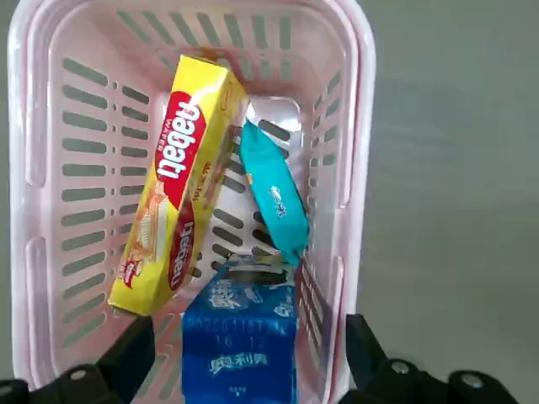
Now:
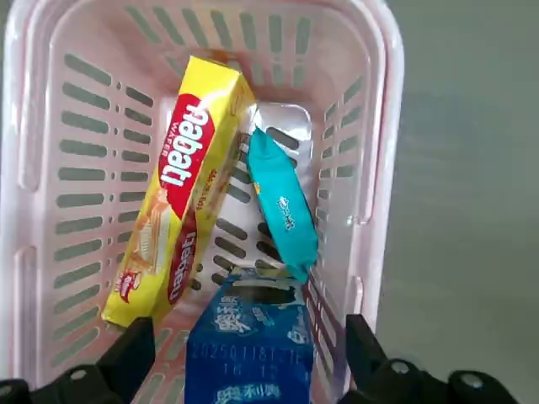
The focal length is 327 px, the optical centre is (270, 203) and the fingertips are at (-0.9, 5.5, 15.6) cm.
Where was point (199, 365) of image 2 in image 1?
[194, 337]
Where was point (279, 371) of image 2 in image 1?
[265, 341]
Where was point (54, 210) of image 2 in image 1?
[60, 204]
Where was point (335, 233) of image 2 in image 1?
[321, 218]
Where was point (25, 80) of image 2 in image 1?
[28, 84]
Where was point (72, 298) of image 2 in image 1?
[79, 285]
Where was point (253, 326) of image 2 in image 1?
[244, 303]
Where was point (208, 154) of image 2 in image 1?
[201, 148]
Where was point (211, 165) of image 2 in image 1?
[205, 158]
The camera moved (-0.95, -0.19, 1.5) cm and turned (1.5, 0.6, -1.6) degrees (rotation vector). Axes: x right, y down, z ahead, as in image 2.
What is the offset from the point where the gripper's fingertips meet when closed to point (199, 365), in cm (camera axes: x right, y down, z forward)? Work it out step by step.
In image 1: (194, 337)
Lens distortion: small
Without the rotation = (194, 337) rotated by (-1.5, -0.6, 1.6) degrees = (186, 345)
Disparity in y = 345 - 365 = -20 px
Pixels from centre = 345 - 203 = 142 px
Depth = (focal length × move down - pixels from centre × move ahead) / disparity = (327 × (-0.19) - 142 × 1.5) / (-20) = (-62.13 - 213) / (-20) = -275.13 / (-20) = 13.8 cm
Right of the camera = (x - centre x) × depth / focal length = (199 - 270) × 13.8 / 327 = -3.0 cm
Down from the camera = (y - centre y) × depth / focal length = (365 - 203) × 13.8 / 327 = 6.8 cm
Offset = (right, down, depth) - fingertips = (-3.0, 6.8, 13.8) - (-0.9, 5.5, 15.6) = (-2.1, 1.3, -1.8) cm
Between the fingers? maybe
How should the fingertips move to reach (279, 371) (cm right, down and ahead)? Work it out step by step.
In image 1: (265, 341)
Lens distortion: small
Without the rotation = (265, 341) rotated by (-1.5, -0.6, 1.6) degrees = (257, 351)
Disparity in x = 257 - 279 = -22 px
Pixels from centre = 257 - 270 = -13 px
Depth = (focal length × move right - pixels from centre × move ahead) / disparity = (327 × (-0.95) - (-13) × 1.5) / (-22) = (-310.65 - (-19.5)) / (-22) = -291.15 / (-22) = 13.2 cm
Right of the camera = (x - centre x) × depth / focal length = (279 - 270) × 13.2 / 327 = 0.4 cm
Down from the camera = (y - centre y) × depth / focal length = (371 - 203) × 13.2 / 327 = 6.8 cm
Offset = (right, down, depth) - fingertips = (0.4, 6.8, 13.2) - (-0.9, 5.5, 15.6) = (1.3, 1.3, -2.4) cm
Between the fingers? maybe
